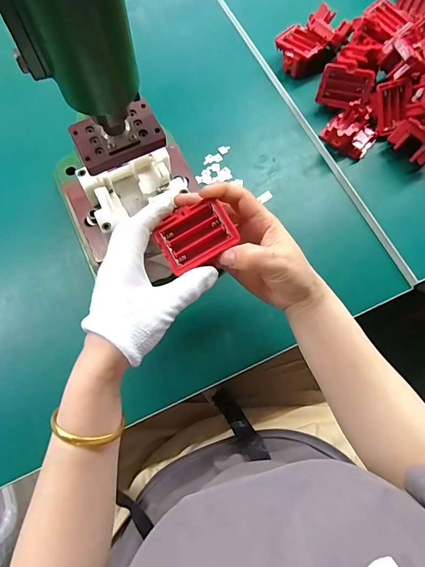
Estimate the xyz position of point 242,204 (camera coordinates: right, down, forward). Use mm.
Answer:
(26, -71, 336)

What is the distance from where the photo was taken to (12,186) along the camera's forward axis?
0.518 metres

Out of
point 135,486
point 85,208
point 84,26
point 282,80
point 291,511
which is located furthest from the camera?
point 282,80

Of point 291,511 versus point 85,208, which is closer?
point 291,511

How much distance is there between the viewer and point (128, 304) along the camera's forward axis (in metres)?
0.288

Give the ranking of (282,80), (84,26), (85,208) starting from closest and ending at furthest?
(84,26) → (85,208) → (282,80)

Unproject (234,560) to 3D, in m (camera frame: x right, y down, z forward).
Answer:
(0.013, 0.164, 0.230)

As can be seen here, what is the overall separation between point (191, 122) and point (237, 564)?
0.502m

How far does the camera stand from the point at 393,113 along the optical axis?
51.1 cm

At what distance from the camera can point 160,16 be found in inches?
23.18

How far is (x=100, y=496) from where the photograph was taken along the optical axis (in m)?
0.312

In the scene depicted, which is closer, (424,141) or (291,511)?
(291,511)

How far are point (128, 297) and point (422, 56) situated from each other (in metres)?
0.514

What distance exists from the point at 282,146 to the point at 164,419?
0.414 meters

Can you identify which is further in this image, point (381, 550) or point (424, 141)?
point (424, 141)

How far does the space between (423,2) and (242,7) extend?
0.281 meters

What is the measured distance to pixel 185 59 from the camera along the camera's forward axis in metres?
0.567

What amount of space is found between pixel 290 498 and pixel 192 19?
66.5cm

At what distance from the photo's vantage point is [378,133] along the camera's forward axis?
1.673 ft

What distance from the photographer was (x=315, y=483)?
0.264m

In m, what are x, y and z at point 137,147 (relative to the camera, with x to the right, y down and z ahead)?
(-0.064, -0.116, 0.316)

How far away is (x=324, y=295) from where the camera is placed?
13.85 inches

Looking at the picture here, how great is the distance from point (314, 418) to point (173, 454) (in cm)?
19.1
